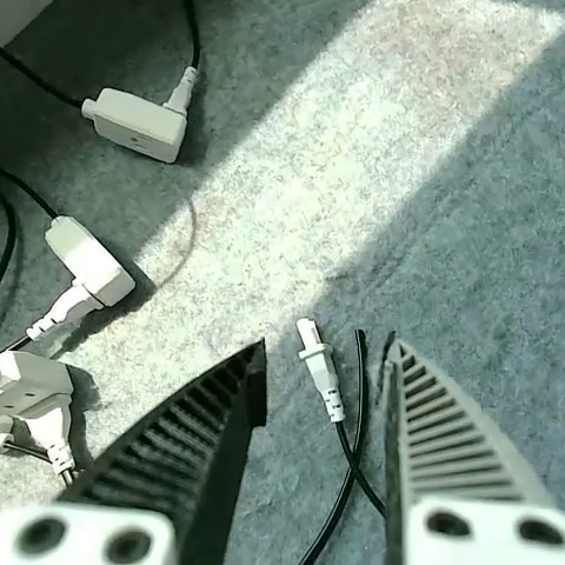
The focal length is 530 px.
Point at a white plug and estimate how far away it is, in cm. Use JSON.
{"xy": [143, 126], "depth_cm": 29.6}
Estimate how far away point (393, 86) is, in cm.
32.0
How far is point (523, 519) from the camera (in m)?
0.076
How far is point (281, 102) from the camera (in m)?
0.326
